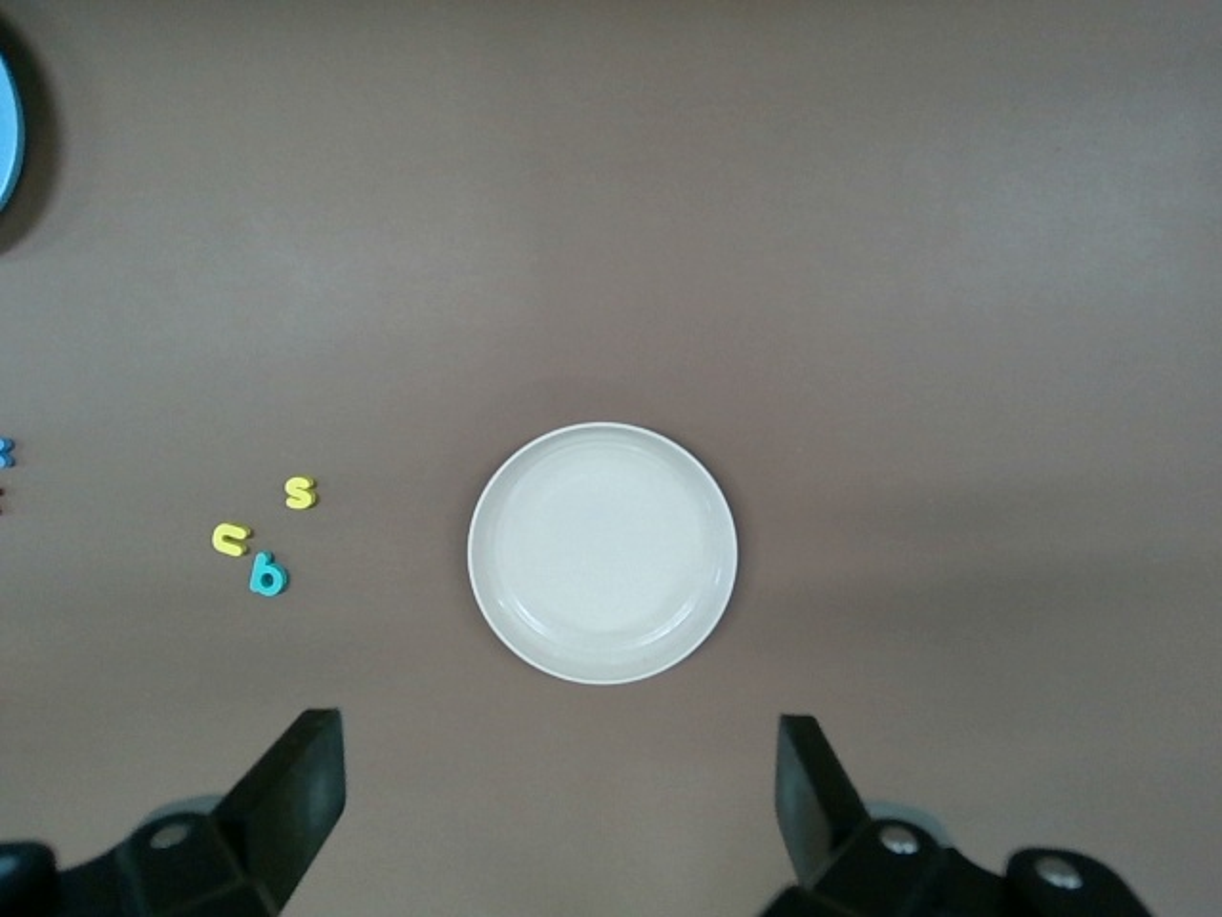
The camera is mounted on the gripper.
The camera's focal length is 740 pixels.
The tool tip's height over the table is 400 mm.
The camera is 554 mm above the table.
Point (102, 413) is 0 mm above the table.
